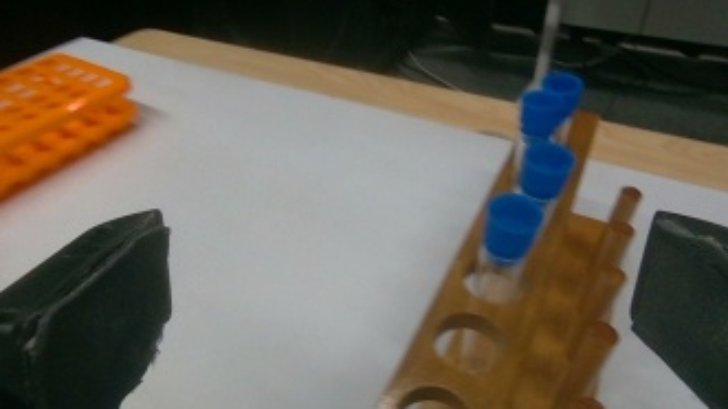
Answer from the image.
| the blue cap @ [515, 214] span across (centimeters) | 1.4 |
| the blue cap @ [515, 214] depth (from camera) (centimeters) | 14.6 |
